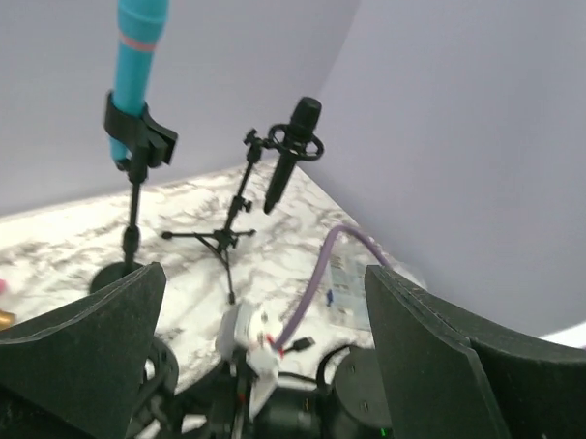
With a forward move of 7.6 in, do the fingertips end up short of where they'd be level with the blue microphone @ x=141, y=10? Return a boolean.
True
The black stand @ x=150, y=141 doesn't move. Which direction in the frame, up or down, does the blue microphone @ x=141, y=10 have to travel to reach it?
Down.
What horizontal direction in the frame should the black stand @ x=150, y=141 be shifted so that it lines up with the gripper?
Right.
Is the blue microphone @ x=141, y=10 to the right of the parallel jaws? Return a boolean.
False
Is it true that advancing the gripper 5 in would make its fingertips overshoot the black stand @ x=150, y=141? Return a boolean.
False
